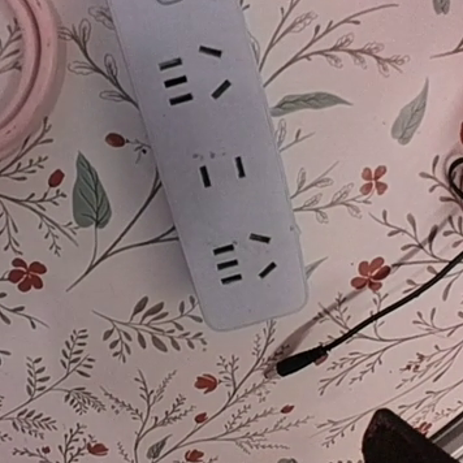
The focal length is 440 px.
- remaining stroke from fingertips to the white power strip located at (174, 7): 9.4 cm
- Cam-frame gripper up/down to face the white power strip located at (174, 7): up
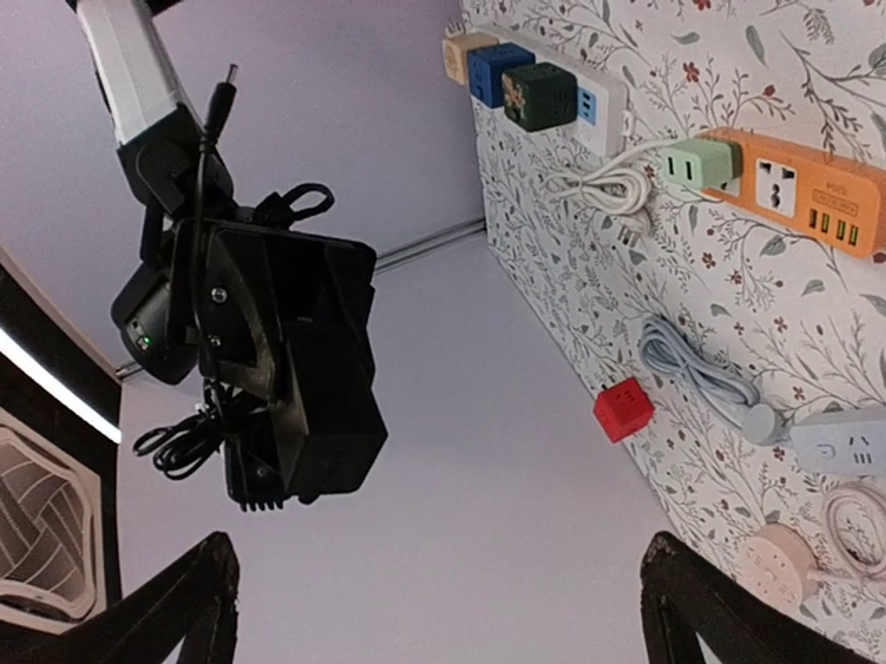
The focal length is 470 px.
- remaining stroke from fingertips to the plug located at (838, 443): 13.1 cm
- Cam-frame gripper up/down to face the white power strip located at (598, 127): up
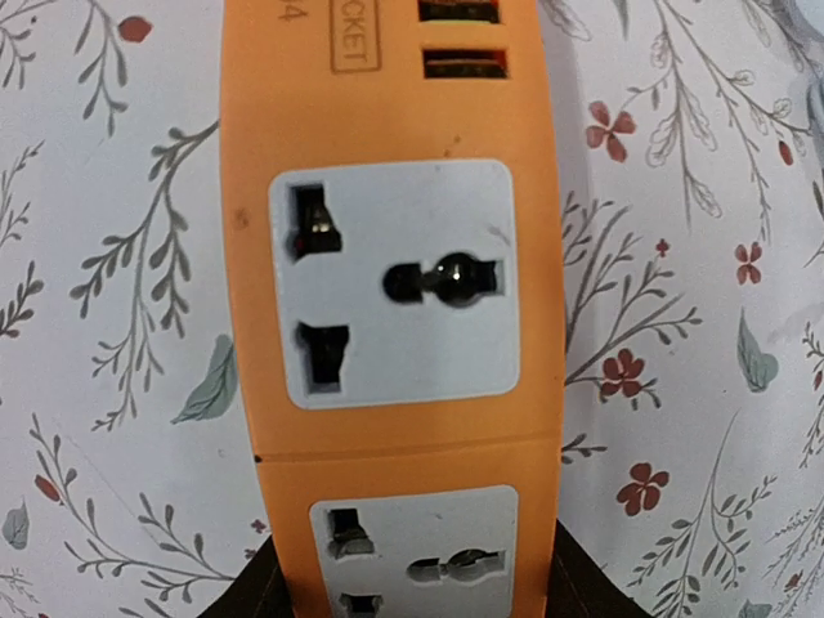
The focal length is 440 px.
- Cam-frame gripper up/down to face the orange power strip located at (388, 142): up
